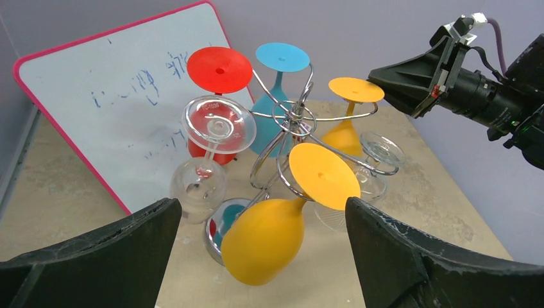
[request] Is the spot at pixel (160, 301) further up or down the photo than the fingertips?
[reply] Down.
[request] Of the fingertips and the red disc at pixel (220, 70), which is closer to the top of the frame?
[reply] The red disc at pixel (220, 70).
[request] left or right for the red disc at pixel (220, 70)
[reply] Left.
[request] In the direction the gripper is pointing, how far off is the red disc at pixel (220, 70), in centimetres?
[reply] About 20.9 centimetres.
